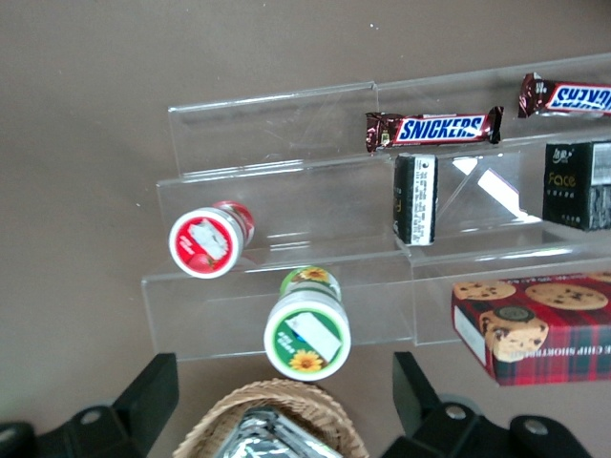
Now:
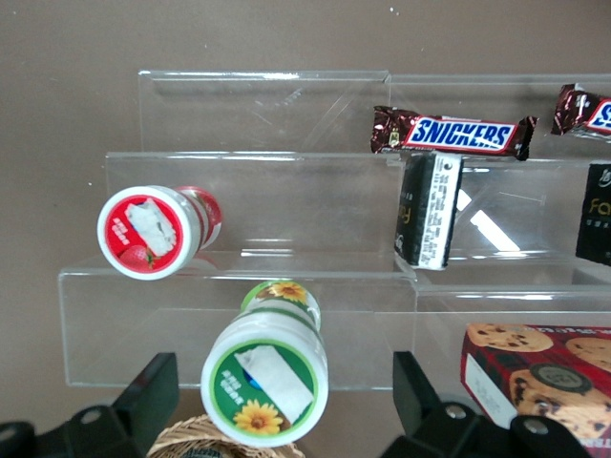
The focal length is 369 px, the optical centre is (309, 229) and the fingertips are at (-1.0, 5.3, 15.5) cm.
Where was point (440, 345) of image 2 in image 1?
[437, 303]
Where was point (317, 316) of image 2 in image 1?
[338, 290]
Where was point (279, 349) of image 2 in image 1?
[315, 314]
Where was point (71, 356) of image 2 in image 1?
[157, 340]
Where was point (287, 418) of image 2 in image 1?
[325, 359]
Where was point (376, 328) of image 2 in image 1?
[384, 295]
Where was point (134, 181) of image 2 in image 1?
[181, 202]
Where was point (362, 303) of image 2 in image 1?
[371, 277]
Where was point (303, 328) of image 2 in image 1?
[329, 299]
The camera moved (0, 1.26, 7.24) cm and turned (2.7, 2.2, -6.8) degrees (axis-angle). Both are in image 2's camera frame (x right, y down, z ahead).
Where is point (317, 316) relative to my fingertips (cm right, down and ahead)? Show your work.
Match in image 1: (338, 290)
Lens distortion: small
Without the rotation = (338, 290) rotated by (-2.7, -2.2, 6.8) degrees = (316, 310)
Shift in y = 310 - 316 = -6 px, too small to triangulate
Estimated depth ≈ 22.0 cm
Right of the camera = (x - centre x) · depth / focal length = (317 - 309) · 22.0 / 369 = 0.5 cm
Down from the camera = (y - centre y) · depth / focal length = (316 - 229) · 22.0 / 369 = 5.2 cm
Offset = (right, down, depth) - fingertips = (0.5, 5.2, 22.0) - (-1.0, 5.3, 15.5) = (1.5, -0.1, 6.5) cm
Between the fingers? no
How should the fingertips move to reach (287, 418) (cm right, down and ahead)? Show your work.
Match in image 1: (325, 359)
Lens distortion: small
Without the rotation = (325, 359) rotated by (-2.7, -2.2, 6.8) degrees = (294, 379)
Shift in y = 379 - 418 = -39 px
Pixels from centre = 379 - 229 = 150 px
Depth = (focal length · move down - pixels from centre · move ahead) / shift = (369 · 1.26 - 150 · 7.24) / (-39) = (464.94 - 1086) / (-39) = -621.06 / (-39) = 15.9 cm
Right of the camera = (x - centre x) · depth / focal length = (287 - 309) · 15.9 / 369 = -0.9 cm
Down from the camera = (y - centre y) · depth / focal length = (418 - 229) · 15.9 / 369 = 8.1 cm
Offset = (right, down, depth) - fingertips = (-0.9, 8.1, 15.9) - (-1.0, 5.3, 15.5) = (0.1, 2.8, 0.4) cm
Between the fingers? no
